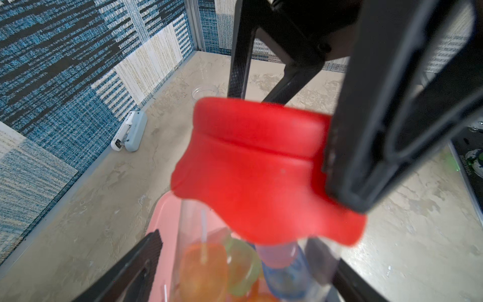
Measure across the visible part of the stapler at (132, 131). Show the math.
True size: about 5.3 cm
Opposite edges: (119, 127), (142, 135)
Size in the image = sqrt((142 - 119)^2 + (135 - 127)^2) = 24 px
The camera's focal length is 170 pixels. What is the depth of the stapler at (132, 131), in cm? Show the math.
Distance = focal length * true size / size in the image = 170 * 5.3 / 24 = 37.5 cm
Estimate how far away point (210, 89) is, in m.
0.502
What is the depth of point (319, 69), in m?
0.114
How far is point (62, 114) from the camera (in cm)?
32.7
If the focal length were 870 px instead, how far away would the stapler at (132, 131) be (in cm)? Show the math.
Distance = focal length * true size / size in the image = 870 * 5.3 / 24 = 192.1 cm
